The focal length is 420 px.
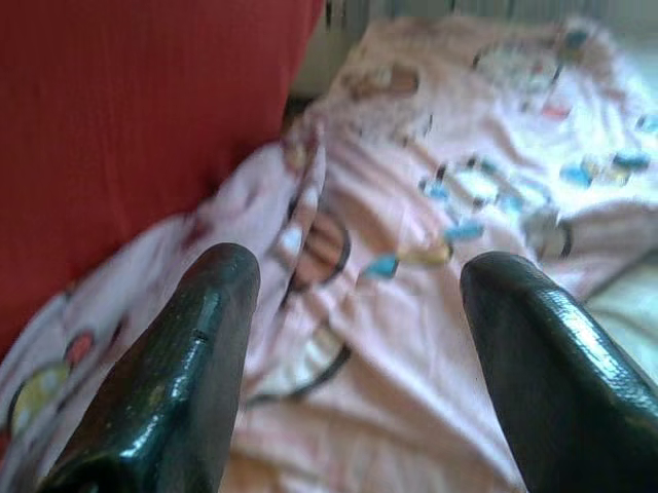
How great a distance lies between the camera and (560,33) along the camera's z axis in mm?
1015

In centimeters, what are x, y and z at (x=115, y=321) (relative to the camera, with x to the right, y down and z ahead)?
(-20.1, 7.3, 39.5)

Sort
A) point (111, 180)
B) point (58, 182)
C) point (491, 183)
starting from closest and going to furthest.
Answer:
point (58, 182), point (111, 180), point (491, 183)

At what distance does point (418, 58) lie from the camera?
38.00 inches

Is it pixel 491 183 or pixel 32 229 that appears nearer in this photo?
pixel 32 229

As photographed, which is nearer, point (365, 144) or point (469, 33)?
point (365, 144)

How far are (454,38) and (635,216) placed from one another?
2.414 ft

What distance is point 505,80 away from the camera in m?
0.895

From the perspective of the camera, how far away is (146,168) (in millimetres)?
417

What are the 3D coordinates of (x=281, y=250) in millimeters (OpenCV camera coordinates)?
(-51, 5, 469)

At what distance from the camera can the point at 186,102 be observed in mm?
410

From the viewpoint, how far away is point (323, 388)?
1.142 ft

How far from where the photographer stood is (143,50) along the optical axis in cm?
31.8

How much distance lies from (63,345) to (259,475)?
20.7 cm

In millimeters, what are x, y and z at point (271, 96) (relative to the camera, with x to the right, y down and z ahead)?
(-78, -215, 589)

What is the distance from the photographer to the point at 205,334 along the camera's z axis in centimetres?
6.5

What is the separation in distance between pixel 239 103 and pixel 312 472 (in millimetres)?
416

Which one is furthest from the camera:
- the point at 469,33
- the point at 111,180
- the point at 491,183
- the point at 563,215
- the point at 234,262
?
the point at 469,33

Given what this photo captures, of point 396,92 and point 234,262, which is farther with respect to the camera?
point 396,92

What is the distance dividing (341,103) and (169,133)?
471mm

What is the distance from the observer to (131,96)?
0.335m

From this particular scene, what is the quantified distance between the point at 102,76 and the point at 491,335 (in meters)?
0.320

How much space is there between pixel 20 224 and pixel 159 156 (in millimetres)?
153
